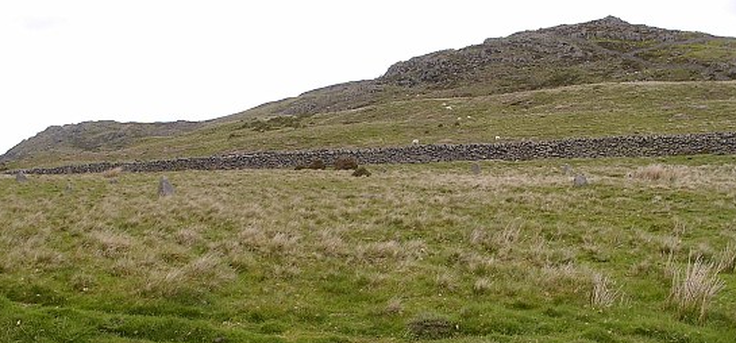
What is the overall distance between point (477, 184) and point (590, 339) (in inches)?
904

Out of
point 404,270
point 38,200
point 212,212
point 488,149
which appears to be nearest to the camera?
point 404,270

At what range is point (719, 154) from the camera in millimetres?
42922

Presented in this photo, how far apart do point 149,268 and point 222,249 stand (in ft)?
9.82

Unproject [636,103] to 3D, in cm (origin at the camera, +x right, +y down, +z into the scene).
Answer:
(3355, -852, 7684)

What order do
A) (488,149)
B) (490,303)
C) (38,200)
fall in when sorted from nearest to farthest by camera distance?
(490,303) → (38,200) → (488,149)

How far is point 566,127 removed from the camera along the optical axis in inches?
2546

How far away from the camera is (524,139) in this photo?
5936cm

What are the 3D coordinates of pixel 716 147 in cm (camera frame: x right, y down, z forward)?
(2457, -167, 4355)

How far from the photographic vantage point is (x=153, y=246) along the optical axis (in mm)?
18779

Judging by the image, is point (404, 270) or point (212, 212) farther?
point (212, 212)

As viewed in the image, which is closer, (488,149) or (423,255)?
(423,255)

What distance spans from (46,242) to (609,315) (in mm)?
16441

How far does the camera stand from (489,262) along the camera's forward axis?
16825 mm

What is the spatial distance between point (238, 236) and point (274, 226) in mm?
2143

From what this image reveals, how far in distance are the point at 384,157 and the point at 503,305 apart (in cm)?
4235

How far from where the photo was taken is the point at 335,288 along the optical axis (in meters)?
15.2

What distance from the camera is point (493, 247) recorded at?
19.0m

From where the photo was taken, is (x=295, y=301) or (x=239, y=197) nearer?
(x=295, y=301)

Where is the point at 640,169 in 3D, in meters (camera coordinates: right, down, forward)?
(16.42, -0.12, 37.08)

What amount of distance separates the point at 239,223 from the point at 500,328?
13.0m

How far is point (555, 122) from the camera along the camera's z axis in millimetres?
69687

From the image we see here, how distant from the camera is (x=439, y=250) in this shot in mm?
19081
